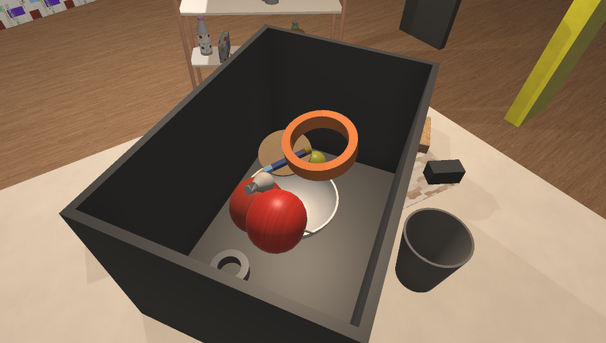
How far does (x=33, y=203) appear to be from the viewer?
0.554m

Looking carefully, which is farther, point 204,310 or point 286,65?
point 286,65

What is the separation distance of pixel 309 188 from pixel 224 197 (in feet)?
0.450

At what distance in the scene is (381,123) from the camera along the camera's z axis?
1.830 ft

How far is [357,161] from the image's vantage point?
2.086 ft

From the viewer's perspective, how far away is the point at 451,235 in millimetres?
458

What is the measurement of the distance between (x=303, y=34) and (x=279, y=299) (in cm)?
39.1

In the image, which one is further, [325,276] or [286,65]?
[286,65]

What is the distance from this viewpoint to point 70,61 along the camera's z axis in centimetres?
225.1

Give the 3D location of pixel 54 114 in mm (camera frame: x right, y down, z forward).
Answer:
(-1357, -310, 1892)

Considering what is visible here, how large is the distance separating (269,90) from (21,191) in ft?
1.444

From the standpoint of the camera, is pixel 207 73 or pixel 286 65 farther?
pixel 207 73

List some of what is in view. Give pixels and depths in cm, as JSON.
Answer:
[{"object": "pencil", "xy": [284, 161], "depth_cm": 46.1}, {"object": "bulb", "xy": [260, 184], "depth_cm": 40.4}, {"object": "cup", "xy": [434, 245], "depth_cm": 48.7}]

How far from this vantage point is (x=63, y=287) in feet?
1.524

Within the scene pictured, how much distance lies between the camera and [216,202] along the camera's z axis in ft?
1.744

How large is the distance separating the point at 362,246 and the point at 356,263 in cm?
3.1

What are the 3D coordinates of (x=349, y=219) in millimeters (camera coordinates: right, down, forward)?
(73, 76, 551)

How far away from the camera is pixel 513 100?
2.139 metres
